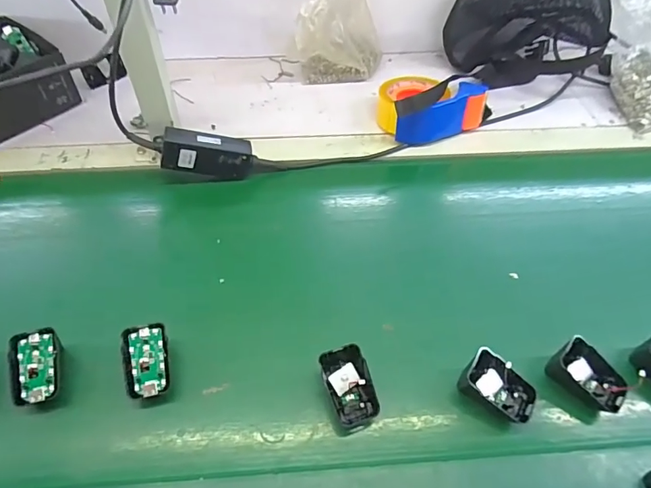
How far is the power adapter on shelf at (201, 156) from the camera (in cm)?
60.7
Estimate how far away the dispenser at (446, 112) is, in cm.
68.3
